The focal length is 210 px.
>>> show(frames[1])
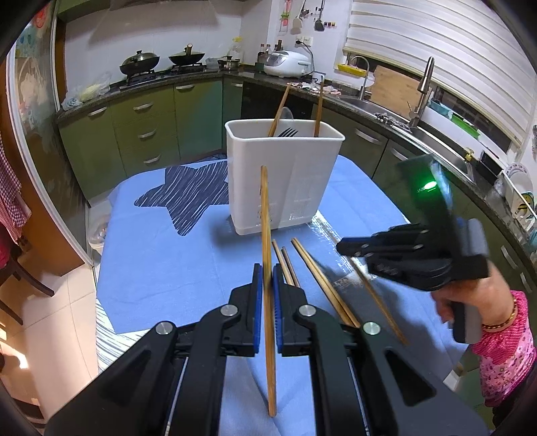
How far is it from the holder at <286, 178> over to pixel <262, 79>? 112.4 cm.
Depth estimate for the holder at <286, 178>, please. 25.2 cm.
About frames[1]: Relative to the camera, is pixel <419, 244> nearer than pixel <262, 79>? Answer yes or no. Yes.
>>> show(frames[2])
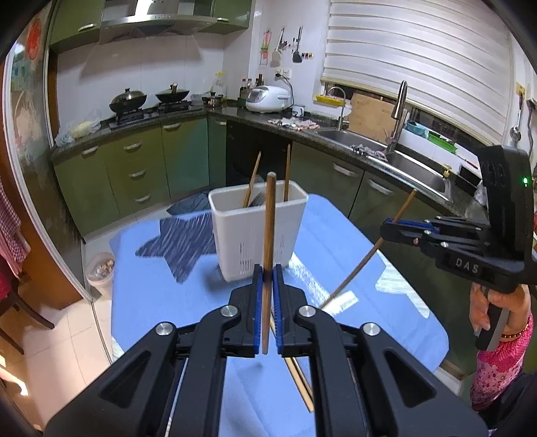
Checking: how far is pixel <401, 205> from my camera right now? 70.2 cm.
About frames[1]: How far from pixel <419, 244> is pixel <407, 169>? 7.2 cm.
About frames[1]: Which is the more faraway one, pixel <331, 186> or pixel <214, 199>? Pixel <331, 186>.
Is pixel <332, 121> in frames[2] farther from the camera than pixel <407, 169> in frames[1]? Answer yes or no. Yes.
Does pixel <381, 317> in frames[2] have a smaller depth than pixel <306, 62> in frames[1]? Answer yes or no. Yes.
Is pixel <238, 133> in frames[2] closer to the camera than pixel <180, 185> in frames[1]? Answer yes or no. No.
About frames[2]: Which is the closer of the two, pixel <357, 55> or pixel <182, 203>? Pixel <357, 55>.
